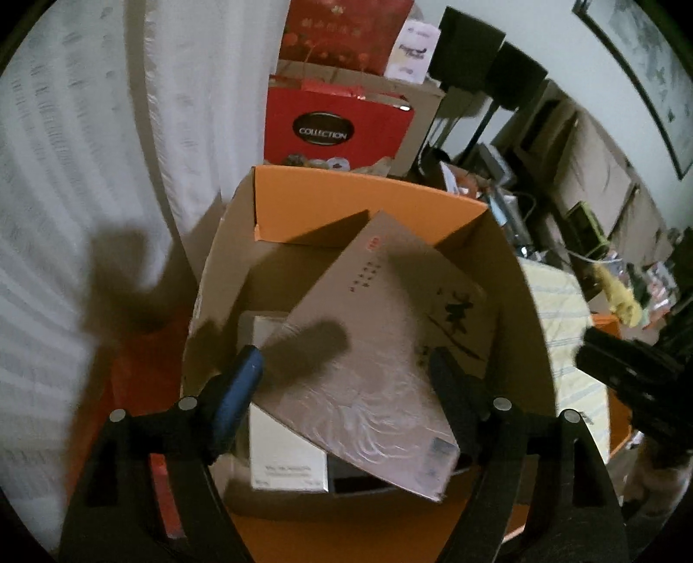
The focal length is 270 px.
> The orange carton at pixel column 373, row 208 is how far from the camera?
24.5 cm.
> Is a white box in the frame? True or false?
True.
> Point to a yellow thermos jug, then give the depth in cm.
There isn't a yellow thermos jug in this view.
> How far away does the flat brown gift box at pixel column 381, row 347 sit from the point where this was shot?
16.6 cm.
